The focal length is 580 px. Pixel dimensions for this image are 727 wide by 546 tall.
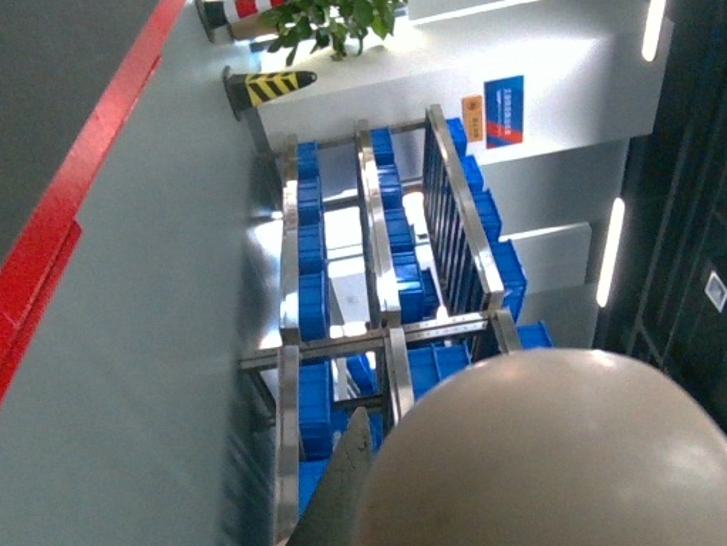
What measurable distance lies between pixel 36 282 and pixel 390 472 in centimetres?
27.9

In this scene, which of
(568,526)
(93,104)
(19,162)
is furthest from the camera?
(93,104)

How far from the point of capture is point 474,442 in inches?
2.98

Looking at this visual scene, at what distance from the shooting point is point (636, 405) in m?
0.076

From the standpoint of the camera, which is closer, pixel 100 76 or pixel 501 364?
pixel 501 364

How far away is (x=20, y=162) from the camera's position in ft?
0.981

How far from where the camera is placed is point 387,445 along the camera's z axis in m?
0.086

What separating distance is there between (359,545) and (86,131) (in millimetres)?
380

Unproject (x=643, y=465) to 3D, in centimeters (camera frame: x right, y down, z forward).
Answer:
(3.5, 2.4, 7.0)

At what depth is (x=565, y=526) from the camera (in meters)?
0.067

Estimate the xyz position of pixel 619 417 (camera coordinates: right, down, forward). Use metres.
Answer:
(0.034, 0.019, 0.075)

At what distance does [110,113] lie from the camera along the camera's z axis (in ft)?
1.393

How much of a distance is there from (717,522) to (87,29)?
0.448m

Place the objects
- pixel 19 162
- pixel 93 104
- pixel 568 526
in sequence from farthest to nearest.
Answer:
pixel 93 104 → pixel 19 162 → pixel 568 526

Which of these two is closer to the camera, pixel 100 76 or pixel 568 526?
pixel 568 526

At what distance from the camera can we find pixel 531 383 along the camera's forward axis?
8.0 cm

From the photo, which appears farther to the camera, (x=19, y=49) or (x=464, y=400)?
(x=19, y=49)

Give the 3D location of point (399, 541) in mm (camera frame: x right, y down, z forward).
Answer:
(5, 35, 73)

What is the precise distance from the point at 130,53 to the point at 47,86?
0.510 ft

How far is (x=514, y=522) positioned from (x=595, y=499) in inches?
0.41

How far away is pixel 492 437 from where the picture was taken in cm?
7.5

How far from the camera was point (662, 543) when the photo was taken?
0.215 ft

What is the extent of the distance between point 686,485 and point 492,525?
2.4 cm
